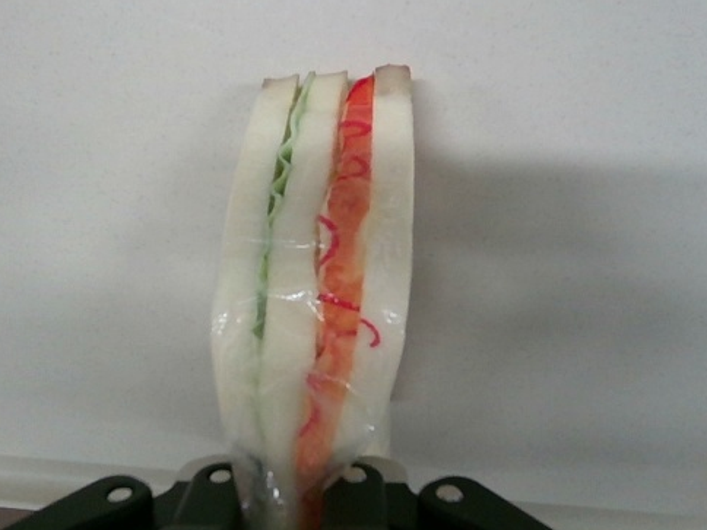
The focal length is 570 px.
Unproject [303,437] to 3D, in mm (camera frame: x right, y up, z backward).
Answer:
(-11, -37, -123)

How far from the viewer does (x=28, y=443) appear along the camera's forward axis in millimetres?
252

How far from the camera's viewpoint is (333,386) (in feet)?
0.419

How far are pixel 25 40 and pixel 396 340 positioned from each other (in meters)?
0.167

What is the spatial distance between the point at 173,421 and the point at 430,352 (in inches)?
4.48

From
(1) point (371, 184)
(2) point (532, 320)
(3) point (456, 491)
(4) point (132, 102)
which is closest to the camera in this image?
(3) point (456, 491)

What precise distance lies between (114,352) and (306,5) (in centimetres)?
15.5

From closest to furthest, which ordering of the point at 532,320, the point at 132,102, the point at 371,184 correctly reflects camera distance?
the point at 371,184 < the point at 132,102 < the point at 532,320

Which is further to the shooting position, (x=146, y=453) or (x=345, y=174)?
(x=146, y=453)

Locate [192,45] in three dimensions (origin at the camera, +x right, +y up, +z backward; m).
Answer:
(-0.055, 0.075, -0.190)

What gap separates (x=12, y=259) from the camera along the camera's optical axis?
221 mm

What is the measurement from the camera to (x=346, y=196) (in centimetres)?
15.0

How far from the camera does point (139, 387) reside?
9.39 inches

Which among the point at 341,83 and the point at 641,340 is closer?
the point at 341,83

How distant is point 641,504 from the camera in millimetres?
246

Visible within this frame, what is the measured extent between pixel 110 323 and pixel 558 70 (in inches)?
7.62

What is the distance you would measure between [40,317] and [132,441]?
2.62 inches

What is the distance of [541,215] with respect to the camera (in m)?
0.204

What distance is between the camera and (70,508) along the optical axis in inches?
4.17

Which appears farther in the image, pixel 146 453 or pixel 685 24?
pixel 146 453

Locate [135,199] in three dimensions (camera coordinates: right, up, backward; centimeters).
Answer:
(-8.2, 2.5, -21.0)

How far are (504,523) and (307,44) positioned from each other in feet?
0.506

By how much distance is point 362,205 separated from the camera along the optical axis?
149 millimetres
